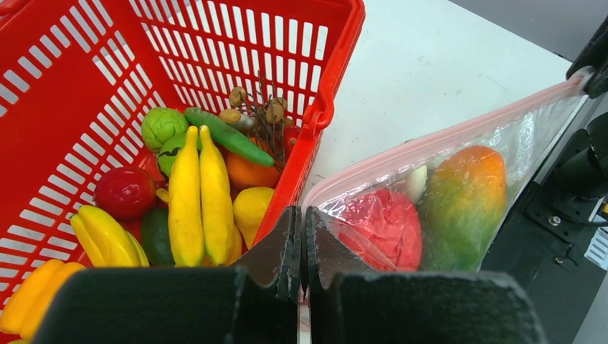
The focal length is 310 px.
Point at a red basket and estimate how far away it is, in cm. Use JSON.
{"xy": [235, 36], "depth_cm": 35.6}
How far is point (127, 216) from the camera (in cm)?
39.3
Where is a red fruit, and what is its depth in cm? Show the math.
Pixel: (125, 189)
Edge pixels: (125, 167), (125, 220)
Apparent span = 220 - 167 = 53 px
True span ~ 6.8 cm
Distance = focal length * true span / apparent span = 310 * 6.8 / 53 = 39.8 cm
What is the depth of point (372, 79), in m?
0.555
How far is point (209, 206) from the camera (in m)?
0.360
